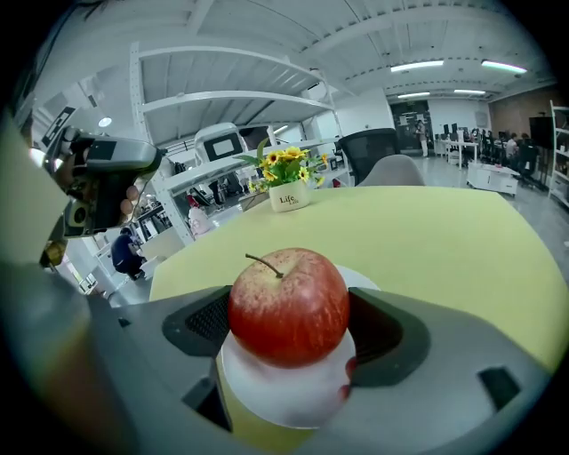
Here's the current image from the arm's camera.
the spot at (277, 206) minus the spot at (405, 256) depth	0.258 metres
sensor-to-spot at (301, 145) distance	1.064 metres
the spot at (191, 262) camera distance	0.290 metres
